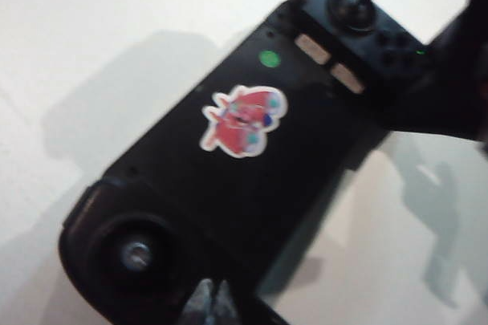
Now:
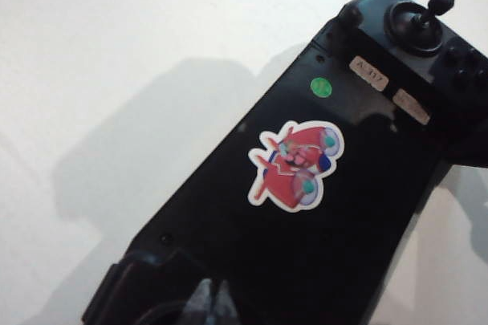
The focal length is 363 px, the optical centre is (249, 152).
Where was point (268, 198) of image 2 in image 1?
[218, 146]
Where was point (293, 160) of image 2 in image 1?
[241, 117]
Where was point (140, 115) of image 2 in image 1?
[118, 76]
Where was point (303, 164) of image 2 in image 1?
[249, 121]
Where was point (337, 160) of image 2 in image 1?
[280, 119]
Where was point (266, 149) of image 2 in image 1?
[218, 107]
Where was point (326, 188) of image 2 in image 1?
[269, 140]
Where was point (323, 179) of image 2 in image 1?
[267, 133]
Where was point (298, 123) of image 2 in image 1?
[248, 87]
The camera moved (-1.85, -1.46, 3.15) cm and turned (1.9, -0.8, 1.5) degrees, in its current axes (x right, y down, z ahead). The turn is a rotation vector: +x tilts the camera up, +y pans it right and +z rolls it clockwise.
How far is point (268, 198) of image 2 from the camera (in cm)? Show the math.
Same point in image 1: (218, 146)
Lens distortion: small
Corrected for the turn = (218, 146) rotated by (-1.9, 0.8, -1.5) degrees = (223, 159)
Shift in x = 223 - 268 = -45 px
Pixels from centre = 223 - 249 = -26 px
Depth = (focal length * move right - pixels from centre * move ahead) / shift = (363 * (-1.85) - (-26) * 3.15) / (-45) = (-671.55 - (-81.9)) / (-45) = -589.65 / (-45) = 13.1 cm
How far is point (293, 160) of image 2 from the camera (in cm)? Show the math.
Same point in image 1: (241, 117)
Lens distortion: small
Corrected for the turn = (241, 117) rotated by (-1.9, 0.8, -1.5) degrees = (245, 129)
Shift in x = 245 - 293 = -48 px
Pixels from centre = 245 - 249 = -4 px
Depth = (focal length * move right - pixels from centre * move ahead) / shift = (363 * (-1.85) - (-4) * 3.15) / (-48) = (-671.55 - (-12.6)) / (-48) = -658.95 / (-48) = 13.7 cm
